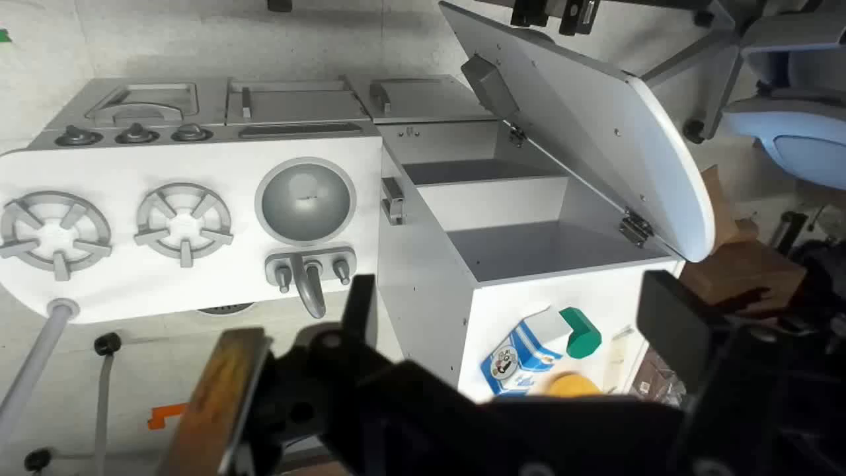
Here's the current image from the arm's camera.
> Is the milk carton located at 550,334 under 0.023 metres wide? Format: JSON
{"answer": false}
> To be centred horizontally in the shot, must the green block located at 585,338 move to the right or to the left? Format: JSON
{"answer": "left"}
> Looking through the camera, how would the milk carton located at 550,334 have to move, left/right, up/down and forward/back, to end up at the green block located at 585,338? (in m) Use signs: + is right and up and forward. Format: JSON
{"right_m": 0.039, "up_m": -0.005, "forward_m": 0.010}
